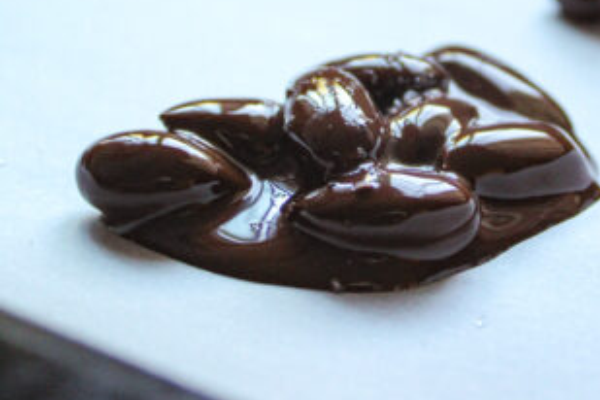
Q1. What does the melted chocolate at pixel (350, 175) measure lengthwise?
A1. 0.060 m

Q2. Distance of the melted chocolate at pixel (350, 175) from the lens?
A2. 0.242 m

